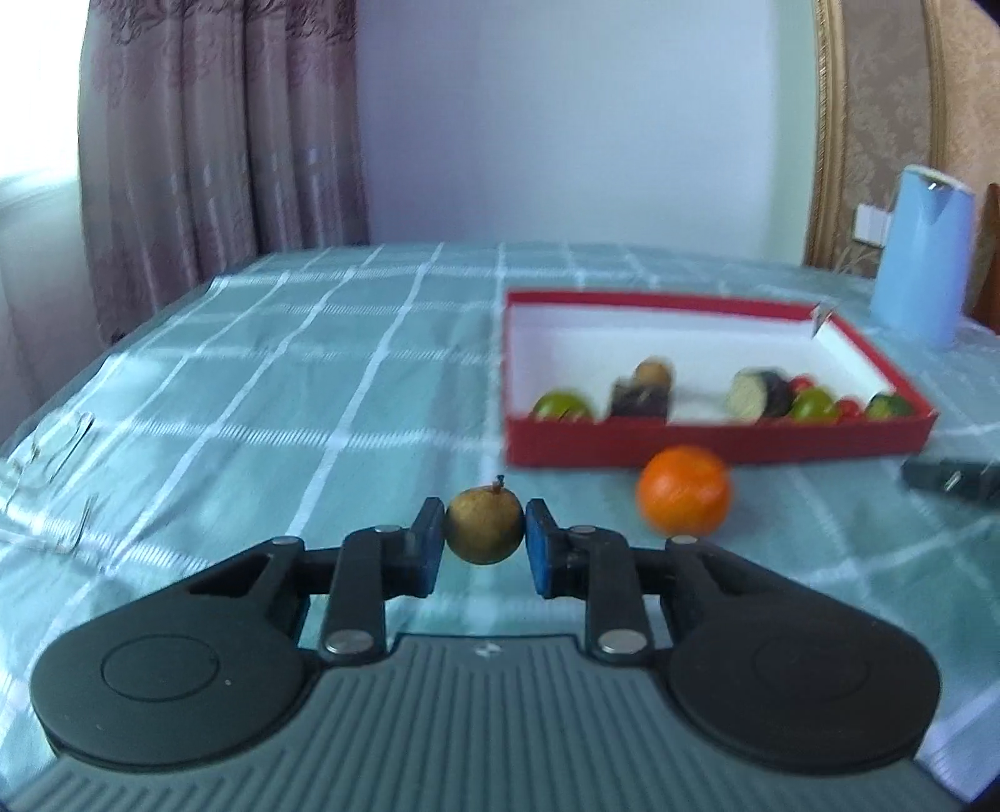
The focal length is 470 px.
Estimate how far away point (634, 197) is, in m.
1.048
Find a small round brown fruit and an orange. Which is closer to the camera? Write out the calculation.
Small round brown fruit: pixel (484, 519), depth ≈ 13.8 cm
Orange: pixel (685, 489), depth ≈ 18.2 cm
Compare the depths: 13.8 < 18.2
Closer: small round brown fruit
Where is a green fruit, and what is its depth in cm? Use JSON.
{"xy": [814, 404], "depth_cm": 23.8}
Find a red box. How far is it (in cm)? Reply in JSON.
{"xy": [564, 339], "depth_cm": 36.3}
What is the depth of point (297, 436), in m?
0.259
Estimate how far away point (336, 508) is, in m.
0.210
